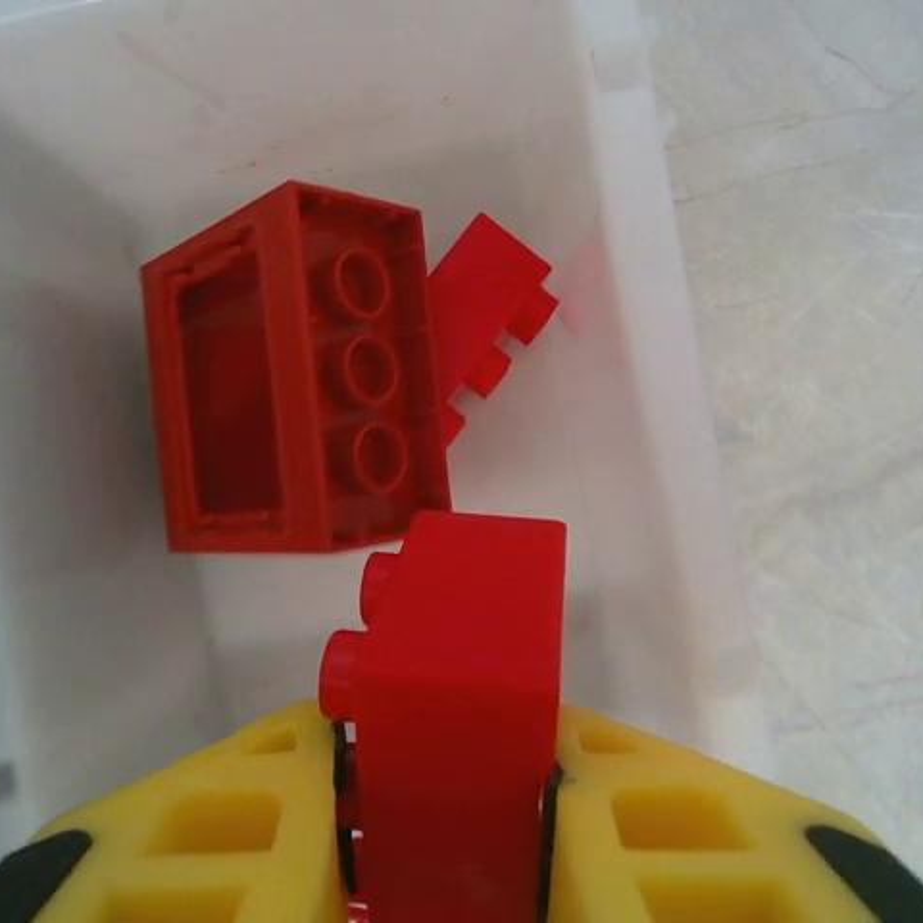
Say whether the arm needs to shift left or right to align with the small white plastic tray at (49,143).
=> left
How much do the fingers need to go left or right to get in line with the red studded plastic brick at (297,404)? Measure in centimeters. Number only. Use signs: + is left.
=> +2.5
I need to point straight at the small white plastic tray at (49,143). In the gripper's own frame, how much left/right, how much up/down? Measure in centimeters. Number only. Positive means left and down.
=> (+7.4, -6.4)
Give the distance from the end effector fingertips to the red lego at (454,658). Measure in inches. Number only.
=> 1.0
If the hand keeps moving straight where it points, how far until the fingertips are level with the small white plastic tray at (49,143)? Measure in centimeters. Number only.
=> 8.6
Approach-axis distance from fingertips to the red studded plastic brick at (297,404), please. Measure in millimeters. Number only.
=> 52
